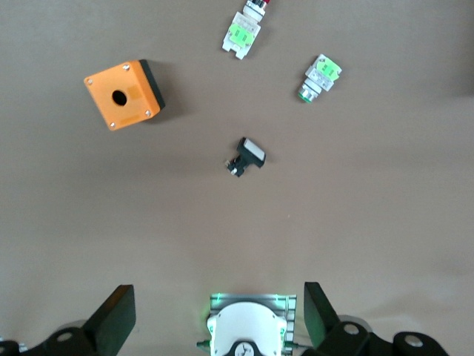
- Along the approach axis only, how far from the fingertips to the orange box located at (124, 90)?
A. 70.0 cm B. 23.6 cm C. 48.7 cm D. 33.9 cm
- B
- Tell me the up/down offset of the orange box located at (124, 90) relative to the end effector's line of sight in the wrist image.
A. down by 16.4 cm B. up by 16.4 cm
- B
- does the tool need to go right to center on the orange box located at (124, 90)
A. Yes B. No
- B
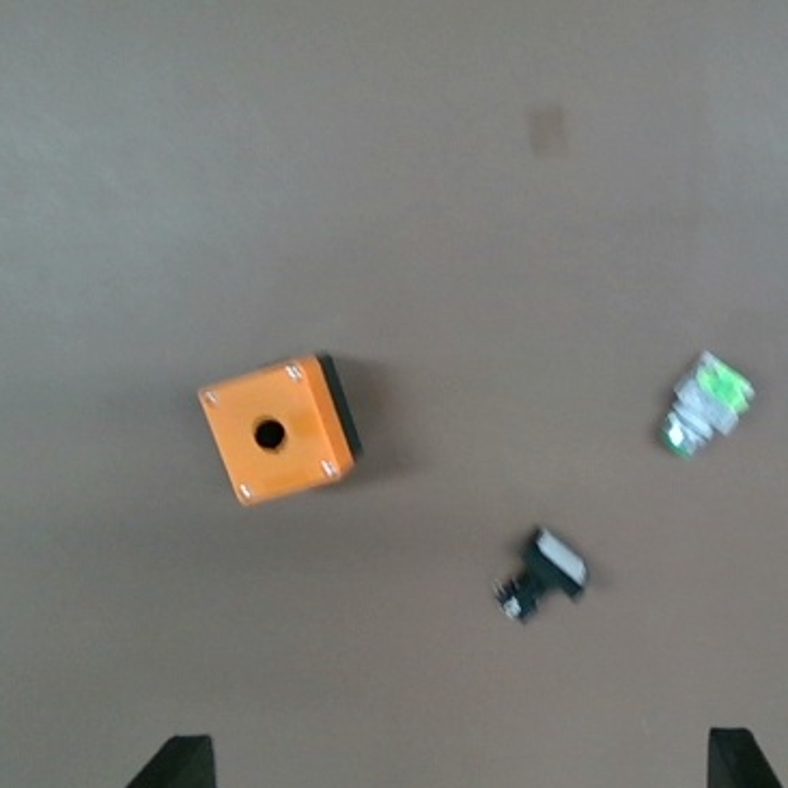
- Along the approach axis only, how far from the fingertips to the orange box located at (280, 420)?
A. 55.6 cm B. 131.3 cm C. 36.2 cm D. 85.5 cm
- C
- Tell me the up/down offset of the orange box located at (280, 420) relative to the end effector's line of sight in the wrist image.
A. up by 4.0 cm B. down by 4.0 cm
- A
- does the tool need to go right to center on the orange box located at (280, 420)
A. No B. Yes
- A
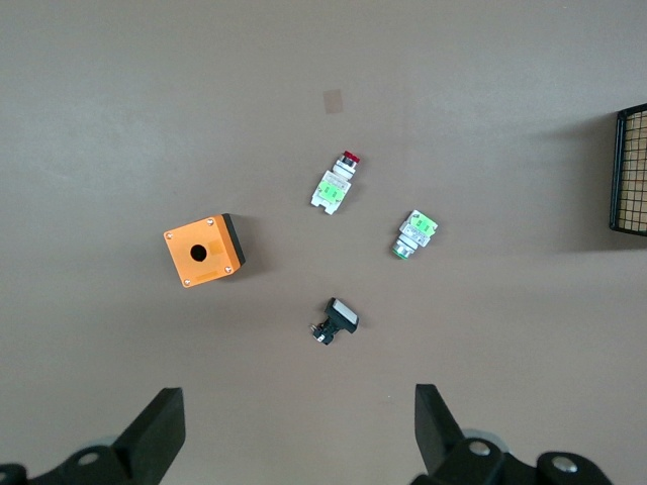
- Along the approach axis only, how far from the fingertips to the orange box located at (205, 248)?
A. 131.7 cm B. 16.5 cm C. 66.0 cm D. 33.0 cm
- D
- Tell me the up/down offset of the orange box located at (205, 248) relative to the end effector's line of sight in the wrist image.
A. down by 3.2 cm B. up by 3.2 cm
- B
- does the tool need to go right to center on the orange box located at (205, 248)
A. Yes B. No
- B
